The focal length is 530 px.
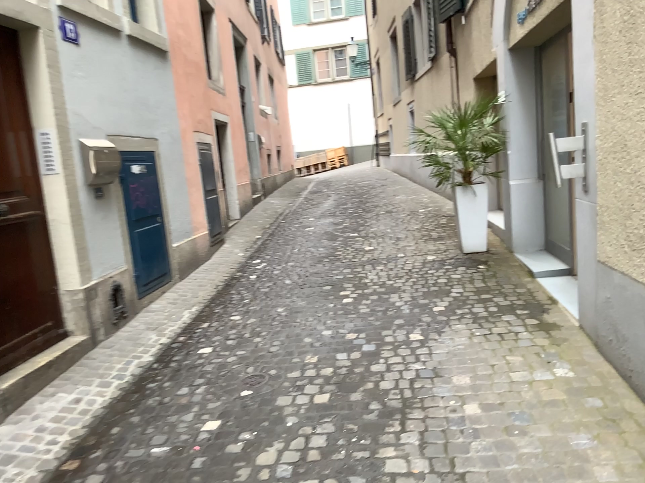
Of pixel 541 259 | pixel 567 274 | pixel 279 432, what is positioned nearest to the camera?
pixel 279 432

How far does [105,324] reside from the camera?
399 centimetres

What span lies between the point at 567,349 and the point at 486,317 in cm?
68

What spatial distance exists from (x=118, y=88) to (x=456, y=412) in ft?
11.7

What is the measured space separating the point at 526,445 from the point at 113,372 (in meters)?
2.55

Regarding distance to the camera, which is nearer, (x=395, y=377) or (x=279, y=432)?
(x=279, y=432)

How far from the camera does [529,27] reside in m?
4.34

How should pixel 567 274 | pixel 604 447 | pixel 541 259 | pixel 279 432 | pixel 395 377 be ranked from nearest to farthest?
pixel 604 447
pixel 279 432
pixel 395 377
pixel 567 274
pixel 541 259

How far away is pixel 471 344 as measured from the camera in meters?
3.32

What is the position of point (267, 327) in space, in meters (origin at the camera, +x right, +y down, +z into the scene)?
(-0.38, 0.65, 4.07)

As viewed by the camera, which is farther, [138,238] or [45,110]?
[138,238]

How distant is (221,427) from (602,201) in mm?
2365

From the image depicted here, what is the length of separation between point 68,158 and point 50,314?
1.09 meters

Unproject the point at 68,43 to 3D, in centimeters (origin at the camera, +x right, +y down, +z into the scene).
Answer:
(-179, -144, 386)

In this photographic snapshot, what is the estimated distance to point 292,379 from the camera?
317 cm

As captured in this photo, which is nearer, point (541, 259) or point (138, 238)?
point (138, 238)

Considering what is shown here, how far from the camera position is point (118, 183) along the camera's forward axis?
426 cm

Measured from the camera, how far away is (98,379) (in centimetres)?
341

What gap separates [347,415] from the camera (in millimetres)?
2723

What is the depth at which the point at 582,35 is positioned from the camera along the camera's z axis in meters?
2.81

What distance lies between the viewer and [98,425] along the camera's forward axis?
289 cm

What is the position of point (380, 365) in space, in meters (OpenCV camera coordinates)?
(0.38, 0.74, 3.21)

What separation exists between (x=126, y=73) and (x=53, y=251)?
5.55ft
